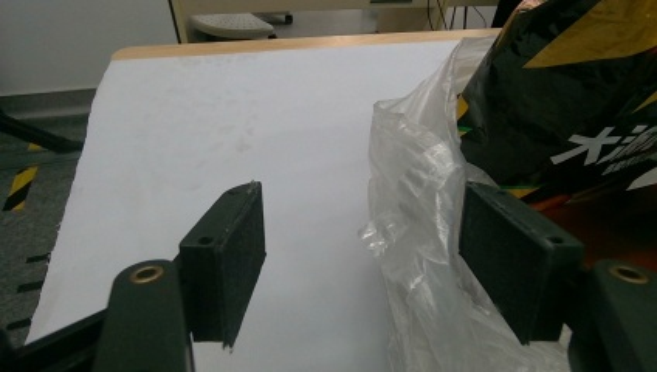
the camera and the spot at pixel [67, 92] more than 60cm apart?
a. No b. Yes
b
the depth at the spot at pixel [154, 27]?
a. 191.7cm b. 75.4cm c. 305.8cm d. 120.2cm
d
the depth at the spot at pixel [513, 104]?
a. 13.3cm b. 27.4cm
a
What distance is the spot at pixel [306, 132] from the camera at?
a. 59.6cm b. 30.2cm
b
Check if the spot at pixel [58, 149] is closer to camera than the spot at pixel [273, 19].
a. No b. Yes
b
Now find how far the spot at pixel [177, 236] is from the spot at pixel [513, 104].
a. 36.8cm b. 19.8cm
b
